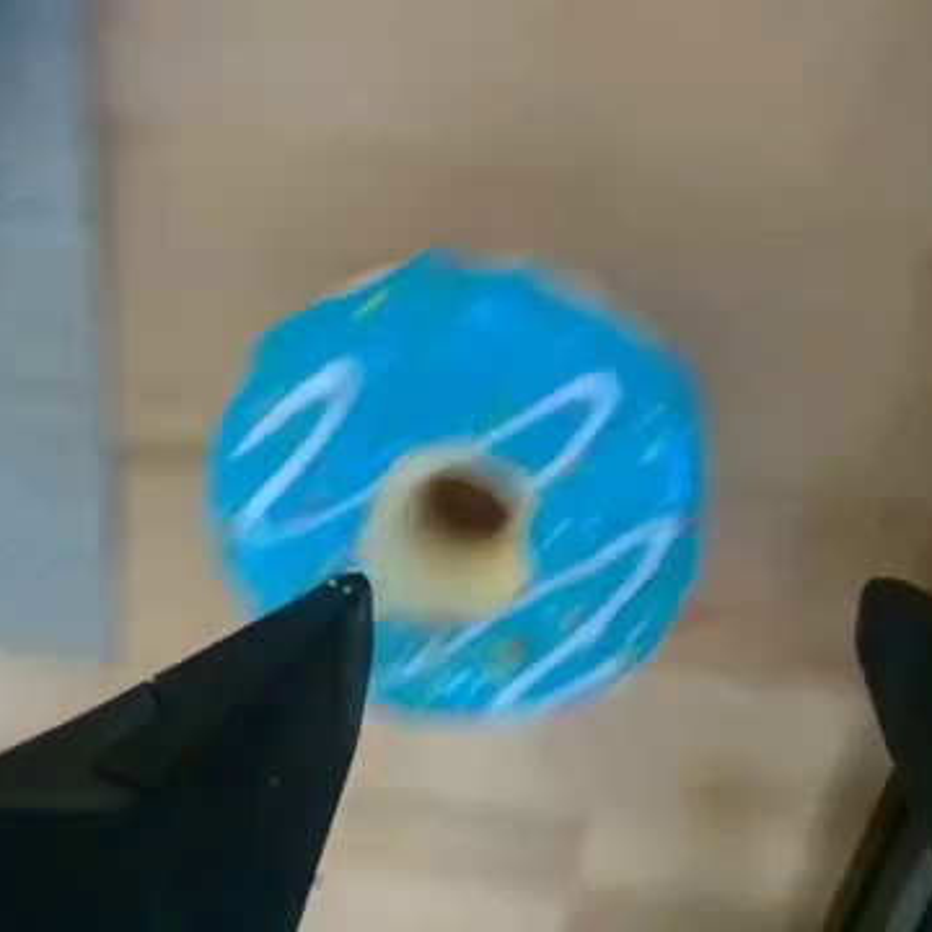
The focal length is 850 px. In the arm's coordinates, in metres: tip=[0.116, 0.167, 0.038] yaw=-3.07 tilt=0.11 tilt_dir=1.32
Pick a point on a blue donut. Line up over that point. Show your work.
Blue donut: pixel (459, 350)
Going straight down, the gripper lands at: (626, 528)
Error right in the picture ≈ -0.024 m
Error up in the picture ≈ 0.027 m
Picture right, in the arm's axes = (cos(yaw), sin(yaw)) = (cos(-3.07), sin(-3.07)) = (-0.997, -0.072)
Picture up, in the arm's axes = (-sin(yaw), cos(yaw)) = (0.072, -0.997)
Move = error right × picture right + error up × picture up = -0.024 × (-0.997, -0.072) + 0.027 × (0.072, -0.997) = (0.026, -0.025) m
Goal = tip + move = (0.116, 0.167) + (0.026, -0.025) = (0.142, 0.142) m
Distance to move = √(0.026² + (-0.025)²) = 0.036 m
Lined up before the move (within 0.02 m)? 0.036 ≥ 0.02, so no
